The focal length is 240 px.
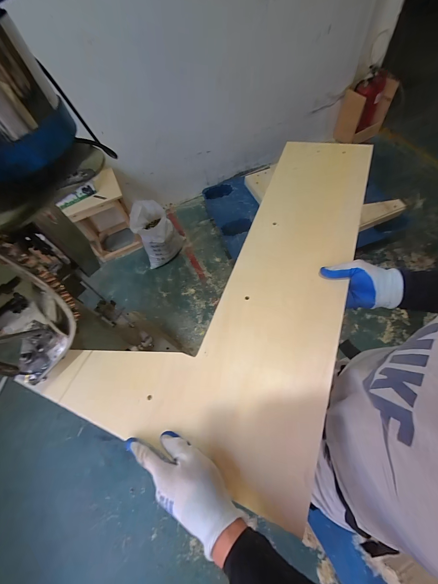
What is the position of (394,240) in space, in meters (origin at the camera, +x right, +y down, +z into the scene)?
(1.173, -0.344, 1.607)

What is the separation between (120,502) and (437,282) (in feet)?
5.08

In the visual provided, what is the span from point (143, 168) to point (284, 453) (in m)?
1.95

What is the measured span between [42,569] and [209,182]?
8.368ft

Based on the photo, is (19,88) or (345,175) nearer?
(19,88)

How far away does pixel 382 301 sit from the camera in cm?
43.6

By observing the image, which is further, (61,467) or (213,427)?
(61,467)

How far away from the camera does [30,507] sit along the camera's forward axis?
3.972 feet

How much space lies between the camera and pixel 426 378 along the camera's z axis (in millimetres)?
230

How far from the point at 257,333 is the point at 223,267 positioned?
1.30 m

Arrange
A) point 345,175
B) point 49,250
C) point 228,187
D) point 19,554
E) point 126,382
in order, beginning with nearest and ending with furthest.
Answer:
point 126,382
point 345,175
point 49,250
point 19,554
point 228,187

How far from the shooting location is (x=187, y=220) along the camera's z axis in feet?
6.39

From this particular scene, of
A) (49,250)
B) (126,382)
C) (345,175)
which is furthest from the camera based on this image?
(49,250)

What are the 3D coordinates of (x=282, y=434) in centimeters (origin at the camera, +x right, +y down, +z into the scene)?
(9.5, 21.4, 36.0)

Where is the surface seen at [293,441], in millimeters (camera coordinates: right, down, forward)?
(110, 219, 352)

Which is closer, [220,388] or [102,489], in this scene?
[220,388]

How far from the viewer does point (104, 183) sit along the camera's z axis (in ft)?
4.99

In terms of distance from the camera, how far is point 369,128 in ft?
6.84

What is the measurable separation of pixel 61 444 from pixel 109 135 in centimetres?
185.6

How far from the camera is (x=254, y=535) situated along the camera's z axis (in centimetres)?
28.2

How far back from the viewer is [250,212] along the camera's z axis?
175.4cm

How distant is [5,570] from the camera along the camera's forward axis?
109.0 centimetres

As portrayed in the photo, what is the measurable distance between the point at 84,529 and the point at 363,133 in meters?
3.27
